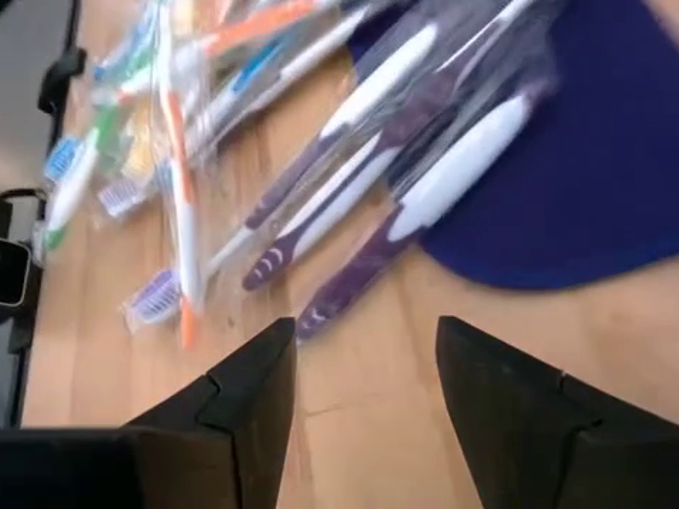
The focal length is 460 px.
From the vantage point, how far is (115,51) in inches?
12.28

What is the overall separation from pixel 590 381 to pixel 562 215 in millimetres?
48

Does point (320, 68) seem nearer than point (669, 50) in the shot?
No

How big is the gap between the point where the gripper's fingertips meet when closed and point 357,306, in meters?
0.055

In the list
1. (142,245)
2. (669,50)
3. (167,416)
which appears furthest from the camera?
(142,245)

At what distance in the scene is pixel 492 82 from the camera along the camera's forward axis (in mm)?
163

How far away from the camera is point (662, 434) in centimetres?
5.7

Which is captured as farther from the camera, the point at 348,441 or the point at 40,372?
the point at 40,372

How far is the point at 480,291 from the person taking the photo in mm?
145

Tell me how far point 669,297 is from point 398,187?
0.088 m

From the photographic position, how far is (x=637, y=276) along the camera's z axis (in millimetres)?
125

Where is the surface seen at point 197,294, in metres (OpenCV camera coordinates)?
(-0.061, 0.017, 0.195)

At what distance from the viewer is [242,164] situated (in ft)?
0.724

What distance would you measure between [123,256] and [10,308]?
83 mm

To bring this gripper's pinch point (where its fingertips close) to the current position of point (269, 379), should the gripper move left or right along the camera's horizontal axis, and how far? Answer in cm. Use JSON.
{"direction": "left", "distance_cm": 1.7}

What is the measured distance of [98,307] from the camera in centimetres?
24.1

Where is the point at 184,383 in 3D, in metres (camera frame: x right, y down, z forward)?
(-0.066, 0.055, 0.193)

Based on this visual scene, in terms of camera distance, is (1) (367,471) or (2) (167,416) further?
(1) (367,471)

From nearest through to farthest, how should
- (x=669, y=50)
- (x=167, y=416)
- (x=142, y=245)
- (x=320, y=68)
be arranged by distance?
(x=167, y=416) < (x=669, y=50) < (x=320, y=68) < (x=142, y=245)

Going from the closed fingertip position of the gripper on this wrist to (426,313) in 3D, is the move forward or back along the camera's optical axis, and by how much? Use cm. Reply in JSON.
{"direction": "forward", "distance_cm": 4.1}

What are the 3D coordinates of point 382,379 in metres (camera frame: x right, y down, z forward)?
(0.014, 0.041, 0.151)

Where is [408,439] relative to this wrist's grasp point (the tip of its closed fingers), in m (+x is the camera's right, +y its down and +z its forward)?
(0.015, 0.037, 0.031)

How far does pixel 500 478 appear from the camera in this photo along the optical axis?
0.077 metres

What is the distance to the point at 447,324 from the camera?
10.2cm

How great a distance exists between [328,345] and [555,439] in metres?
0.108

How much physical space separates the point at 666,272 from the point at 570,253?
23 millimetres

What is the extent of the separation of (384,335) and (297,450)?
50 mm
